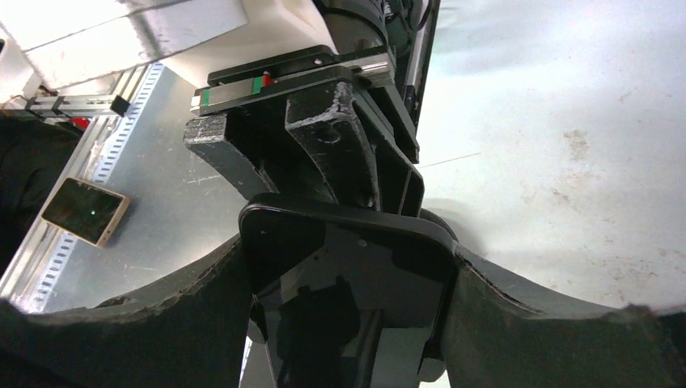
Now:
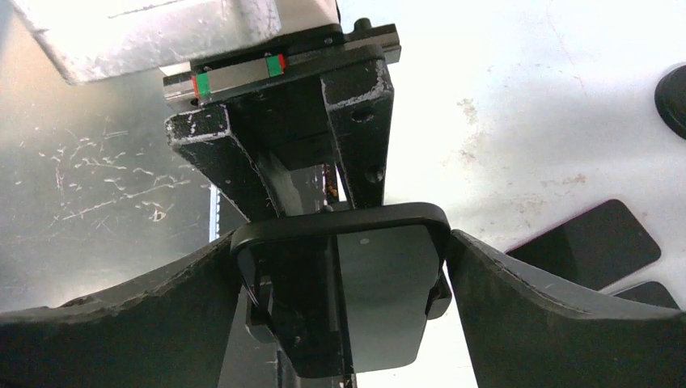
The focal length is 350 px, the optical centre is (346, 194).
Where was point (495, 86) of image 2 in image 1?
[624, 119]
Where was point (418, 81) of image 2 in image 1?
[523, 104]
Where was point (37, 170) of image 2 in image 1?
[183, 143]
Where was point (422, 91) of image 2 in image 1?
[524, 116]
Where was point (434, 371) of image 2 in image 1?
out of view
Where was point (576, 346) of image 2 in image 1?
on the gripper
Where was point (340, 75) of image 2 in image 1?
moved
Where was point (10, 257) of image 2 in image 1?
[153, 204]
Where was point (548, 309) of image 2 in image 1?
on the gripper
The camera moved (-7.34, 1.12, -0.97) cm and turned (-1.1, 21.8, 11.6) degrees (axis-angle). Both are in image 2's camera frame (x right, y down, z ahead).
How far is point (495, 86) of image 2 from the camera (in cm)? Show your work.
Same point in image 1: (624, 119)
Lens distortion: small
Without the rotation = (624, 119) rotated by (1.1, -21.8, -11.6) degrees = (436, 93)
Shift in x = 436 - 495 = -59 px
Pixels from centre = 436 - 346 = 90 px
Depth = (focal length * move right - pixels from centre * move ahead) / shift = (350 * (-7.34) - 90 * (-0.97)) / (-59) = (-2569 - (-87.3)) / (-59) = -2481.7 / (-59) = 42.1 cm
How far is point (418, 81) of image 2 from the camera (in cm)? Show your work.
Same point in image 1: (523, 104)
Lens distortion: small
Without the rotation = (523, 104) rotated by (1.1, -21.8, -11.6) degrees = (358, 88)
Shift in x = 358 - 418 = -60 px
Pixels from centre = 358 - 346 = 12 px
Depth = (focal length * move right - pixels from centre * move ahead) / shift = (350 * (-7.34) - 12 * (-0.97)) / (-60) = (-2569 - (-11.64)) / (-60) = -2557.36 / (-60) = 42.6 cm
